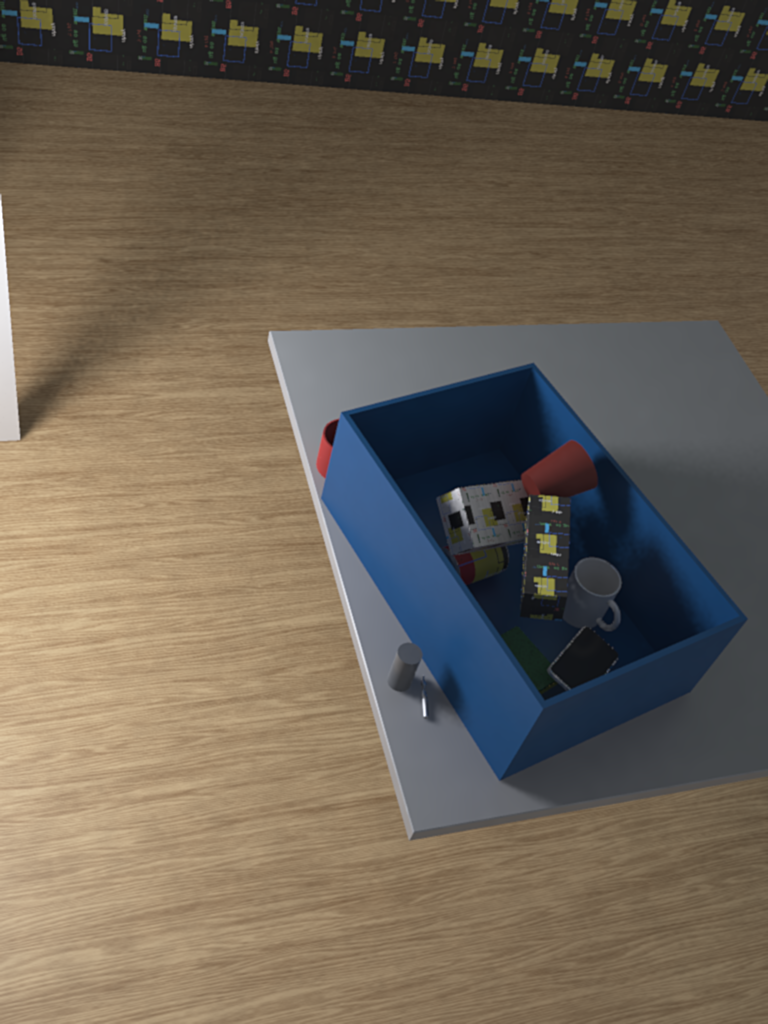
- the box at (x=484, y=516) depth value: 1.78 metres.
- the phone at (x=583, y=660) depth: 1.79 metres.
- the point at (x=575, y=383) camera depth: 2.30 metres.
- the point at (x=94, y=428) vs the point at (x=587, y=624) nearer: The point at (x=587, y=624).
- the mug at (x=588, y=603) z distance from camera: 1.82 metres.
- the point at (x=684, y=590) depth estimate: 1.77 metres.
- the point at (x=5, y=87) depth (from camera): 4.01 metres.
